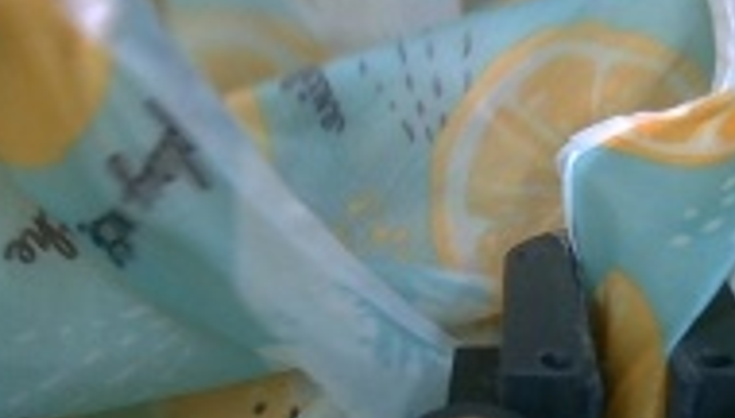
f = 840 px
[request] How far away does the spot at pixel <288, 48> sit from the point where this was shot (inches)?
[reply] Roughly 5.5 in
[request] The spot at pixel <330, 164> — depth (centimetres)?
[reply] Roughly 13.2 cm
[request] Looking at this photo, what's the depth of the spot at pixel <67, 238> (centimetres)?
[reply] Roughly 10.4 cm
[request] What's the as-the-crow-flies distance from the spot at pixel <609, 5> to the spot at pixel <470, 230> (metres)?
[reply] Roughly 0.045 m
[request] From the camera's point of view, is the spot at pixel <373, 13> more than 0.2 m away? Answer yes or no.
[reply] No
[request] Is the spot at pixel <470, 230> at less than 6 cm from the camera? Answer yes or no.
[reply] No
